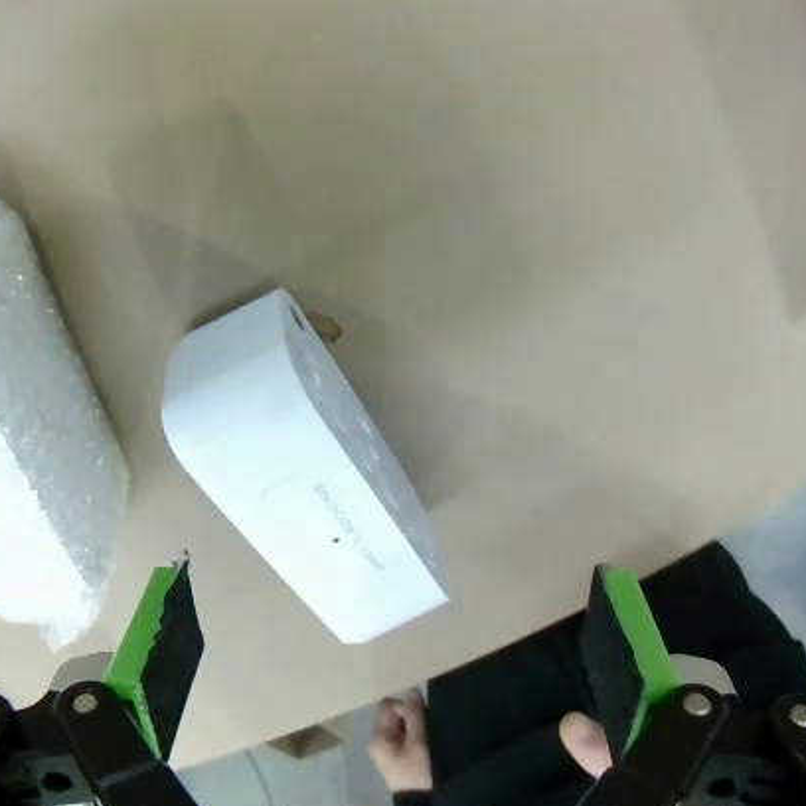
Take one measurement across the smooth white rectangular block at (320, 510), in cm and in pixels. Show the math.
Actual size: about 13.5 cm
Edges: (203, 327), (394, 625)
Size in pixels = sqrt((394 - 203)^2 + (625 - 327)^2) = 354 px
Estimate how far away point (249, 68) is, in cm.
22.1
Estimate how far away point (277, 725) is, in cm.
43.4
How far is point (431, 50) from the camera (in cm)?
22.4
